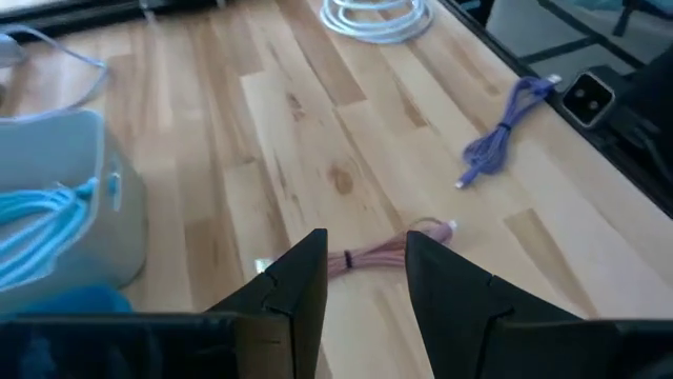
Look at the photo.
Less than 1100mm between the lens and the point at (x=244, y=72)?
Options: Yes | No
Yes
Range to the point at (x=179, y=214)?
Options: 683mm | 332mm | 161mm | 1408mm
332mm
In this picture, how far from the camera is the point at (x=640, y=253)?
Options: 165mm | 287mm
287mm
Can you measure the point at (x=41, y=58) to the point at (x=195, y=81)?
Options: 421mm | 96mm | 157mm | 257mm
257mm
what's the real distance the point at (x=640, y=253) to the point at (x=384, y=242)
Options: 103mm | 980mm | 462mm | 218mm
218mm
